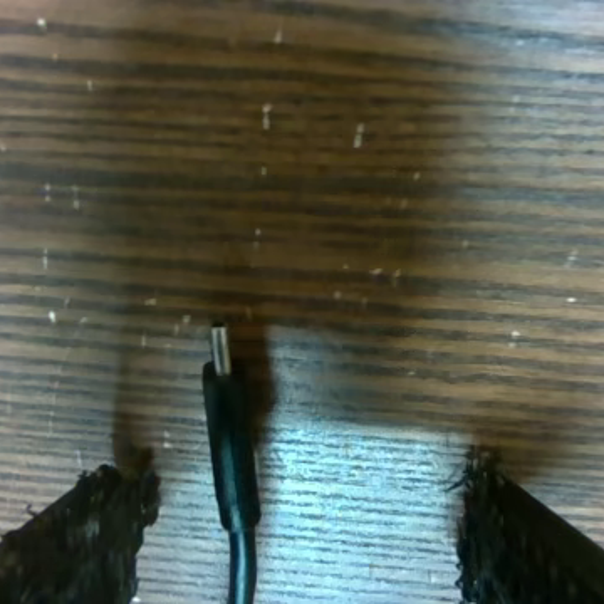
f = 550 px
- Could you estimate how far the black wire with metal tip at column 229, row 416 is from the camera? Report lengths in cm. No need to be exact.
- 9cm
